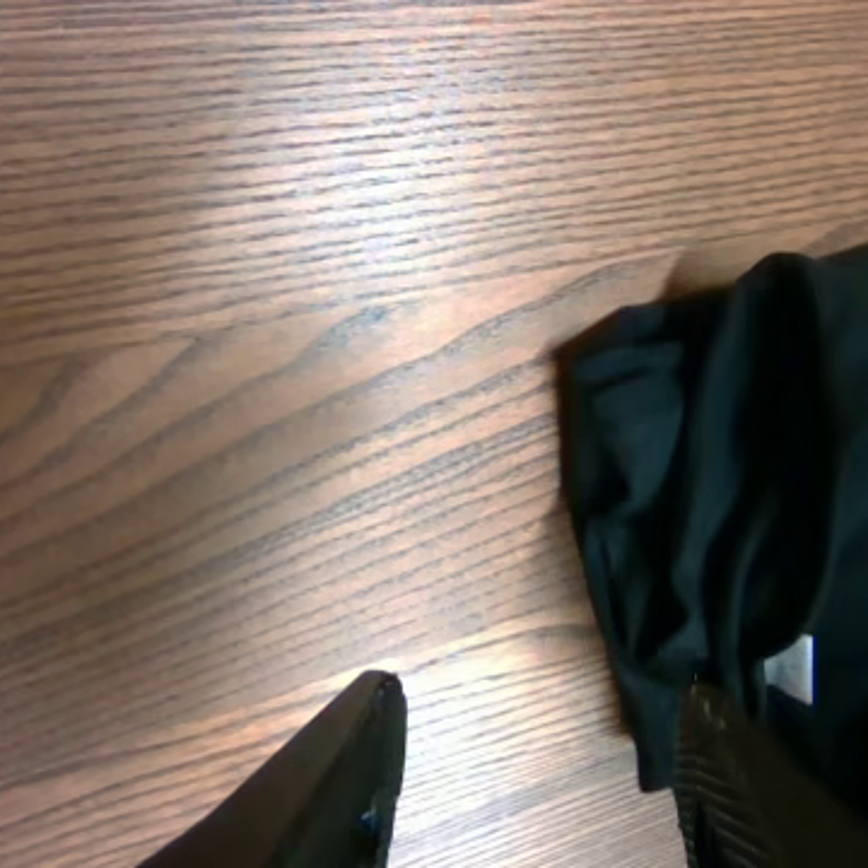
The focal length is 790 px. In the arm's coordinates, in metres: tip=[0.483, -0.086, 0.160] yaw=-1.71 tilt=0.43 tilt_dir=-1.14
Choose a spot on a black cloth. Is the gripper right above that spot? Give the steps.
Black cloth: pixel (760, 461)
Going straight down, the gripper lands at: (351, 429)
Gap right in the picture ≈ 0.127 m
Gap up in the picture ≈ -0.012 m
Picture right, in the arm's axes = (cos(yaw), sin(yaw)) = (cos(-1.71), sin(-1.71)) = (-0.139, -0.990)
Picture up, in the arm's axes = (-sin(yaw), cos(yaw)) = (0.990, -0.139)
Move = gap right · picture right + gap up · picture up = 0.127 · (-0.139, -0.990) + (-0.012) · (0.990, -0.139) = (-0.030, -0.124) m
Goal = tip + move = (0.483, -0.086) + (-0.030, -0.124) = (0.453, -0.210) m
Length of the move = √((-0.030)² + (-0.124)²) = 0.128 m
Lined up (within 0.02 m)? 0.128 ≥ 0.02, so no
